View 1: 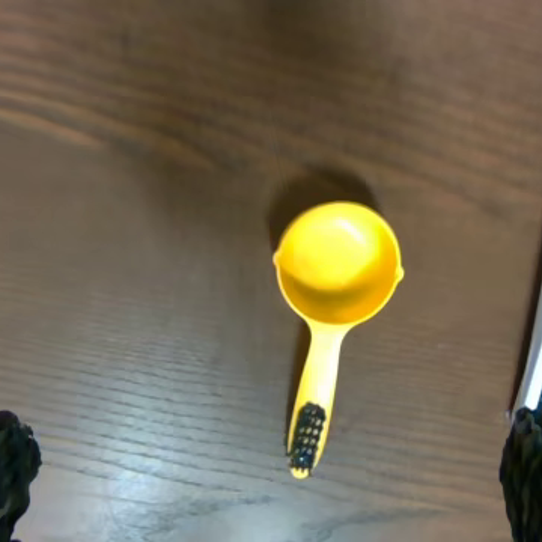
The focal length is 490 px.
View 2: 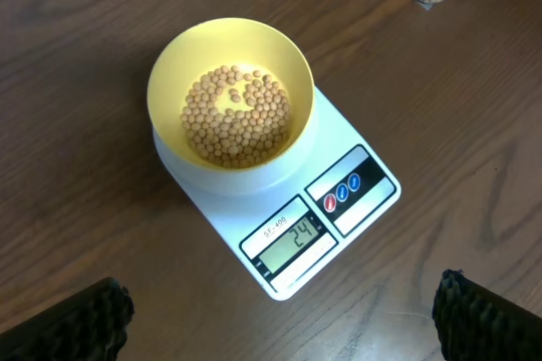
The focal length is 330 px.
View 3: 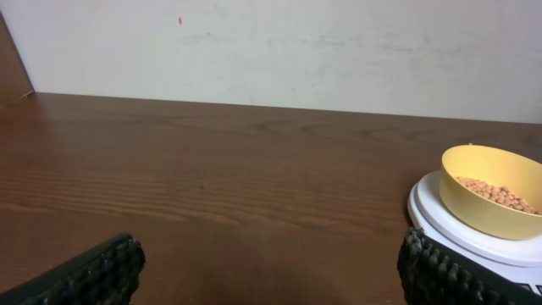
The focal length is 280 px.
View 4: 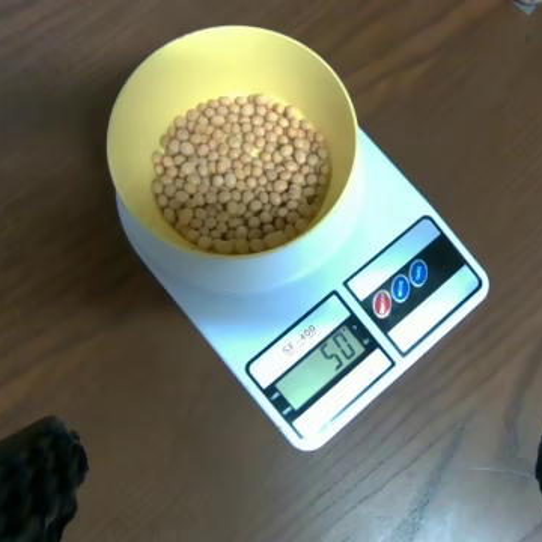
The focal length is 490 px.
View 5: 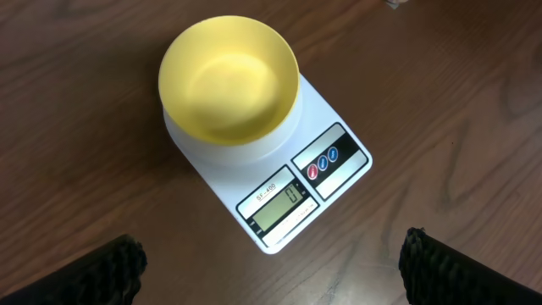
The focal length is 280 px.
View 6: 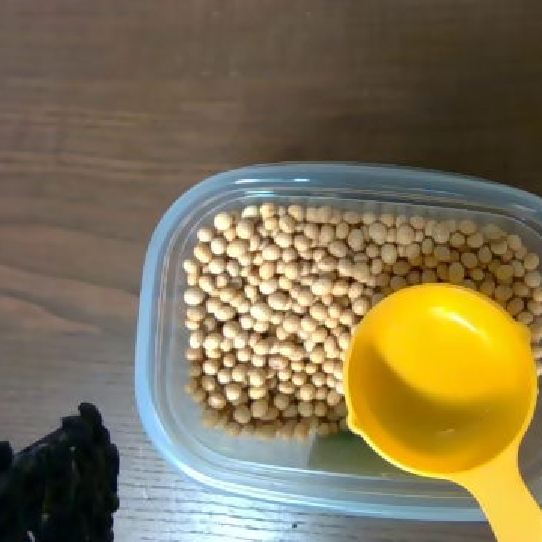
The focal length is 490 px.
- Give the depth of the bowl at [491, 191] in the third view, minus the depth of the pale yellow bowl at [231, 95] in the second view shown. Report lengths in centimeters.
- 4.8 cm
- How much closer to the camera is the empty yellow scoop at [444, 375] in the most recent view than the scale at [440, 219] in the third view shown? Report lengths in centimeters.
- 11.6 cm
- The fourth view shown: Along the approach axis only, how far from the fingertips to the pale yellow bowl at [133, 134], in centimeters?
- 18.0 cm
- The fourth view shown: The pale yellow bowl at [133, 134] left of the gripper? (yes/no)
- Yes
